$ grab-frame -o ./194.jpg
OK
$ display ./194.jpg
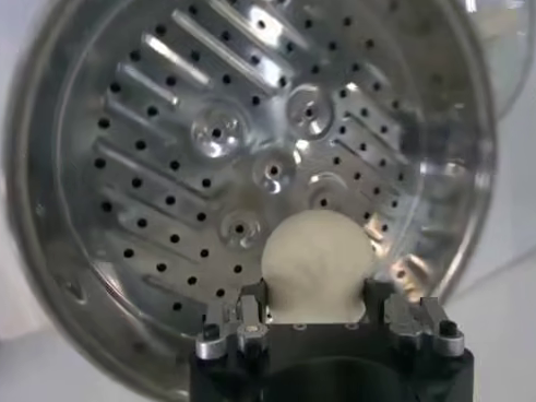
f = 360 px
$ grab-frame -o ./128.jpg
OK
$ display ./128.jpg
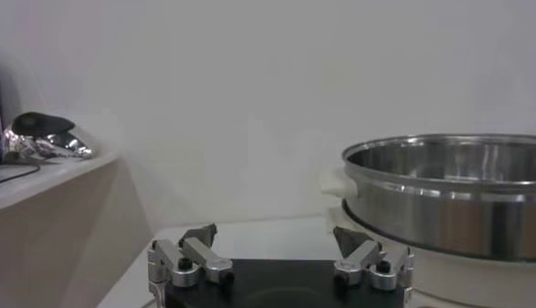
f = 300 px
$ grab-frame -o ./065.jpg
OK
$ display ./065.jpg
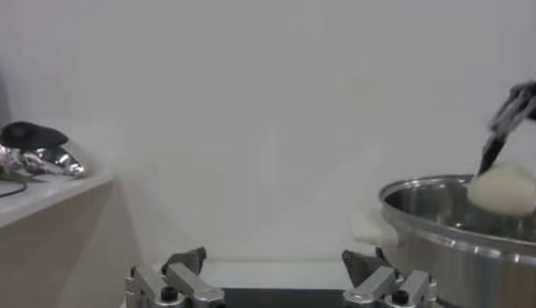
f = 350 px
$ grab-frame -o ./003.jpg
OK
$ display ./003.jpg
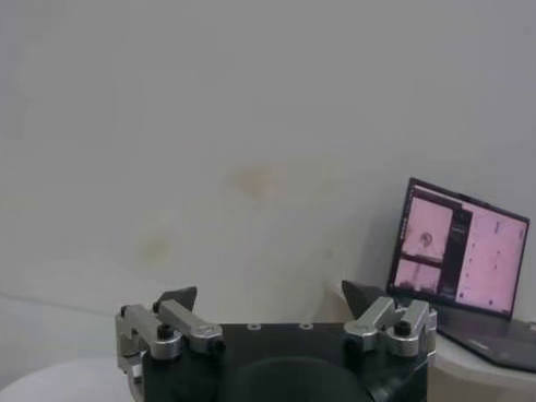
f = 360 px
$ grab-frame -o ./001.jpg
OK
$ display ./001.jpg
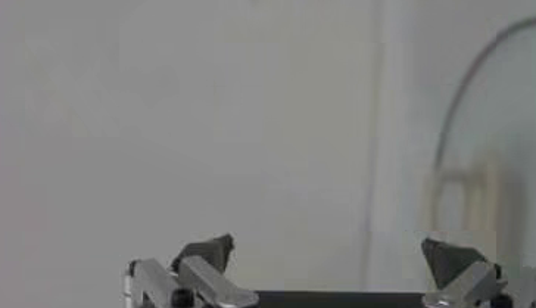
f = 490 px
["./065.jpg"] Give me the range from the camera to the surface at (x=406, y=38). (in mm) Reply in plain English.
682 mm or so.
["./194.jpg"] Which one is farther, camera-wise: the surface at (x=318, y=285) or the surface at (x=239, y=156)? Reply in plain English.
Probably the surface at (x=239, y=156).
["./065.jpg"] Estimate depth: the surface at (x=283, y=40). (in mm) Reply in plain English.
Depth: 698 mm.
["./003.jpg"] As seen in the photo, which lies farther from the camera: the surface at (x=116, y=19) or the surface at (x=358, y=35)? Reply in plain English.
The surface at (x=358, y=35) lies farther out.
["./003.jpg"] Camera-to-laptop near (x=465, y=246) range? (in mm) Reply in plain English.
It's roughly 807 mm from the lens.
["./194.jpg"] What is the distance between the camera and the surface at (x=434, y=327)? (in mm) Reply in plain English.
154 mm or so.
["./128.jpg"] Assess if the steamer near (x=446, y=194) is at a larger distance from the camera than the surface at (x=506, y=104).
No.
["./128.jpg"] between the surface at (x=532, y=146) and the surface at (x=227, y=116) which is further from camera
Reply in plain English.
The surface at (x=227, y=116), by depth.
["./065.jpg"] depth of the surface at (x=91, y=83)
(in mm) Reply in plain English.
It's roughly 739 mm from the lens.
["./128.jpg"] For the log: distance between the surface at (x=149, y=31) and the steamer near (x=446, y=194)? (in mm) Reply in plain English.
Close to 685 mm.
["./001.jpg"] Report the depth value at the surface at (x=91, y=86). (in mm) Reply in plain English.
About 681 mm from the camera.
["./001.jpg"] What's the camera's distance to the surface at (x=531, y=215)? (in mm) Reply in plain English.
Approximately 305 mm.
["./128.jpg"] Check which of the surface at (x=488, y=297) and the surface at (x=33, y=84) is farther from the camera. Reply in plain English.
The surface at (x=33, y=84) is the more distant one.
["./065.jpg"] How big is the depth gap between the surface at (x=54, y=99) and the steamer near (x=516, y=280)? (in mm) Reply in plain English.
It's 491 mm deeper.
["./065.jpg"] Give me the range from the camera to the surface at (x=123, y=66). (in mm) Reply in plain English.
That's 729 mm.
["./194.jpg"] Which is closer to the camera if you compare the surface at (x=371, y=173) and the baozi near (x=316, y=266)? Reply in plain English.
The closer one is the baozi near (x=316, y=266).
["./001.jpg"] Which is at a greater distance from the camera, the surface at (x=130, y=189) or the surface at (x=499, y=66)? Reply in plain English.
The surface at (x=130, y=189) lies farther out.
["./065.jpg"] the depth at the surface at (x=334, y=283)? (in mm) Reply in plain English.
Approximately 639 mm.
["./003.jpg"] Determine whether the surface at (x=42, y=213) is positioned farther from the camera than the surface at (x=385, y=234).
No.
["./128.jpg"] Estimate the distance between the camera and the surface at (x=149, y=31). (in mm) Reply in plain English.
I'd estimate 691 mm.
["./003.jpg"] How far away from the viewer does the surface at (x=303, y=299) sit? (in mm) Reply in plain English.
Somewhere near 782 mm.
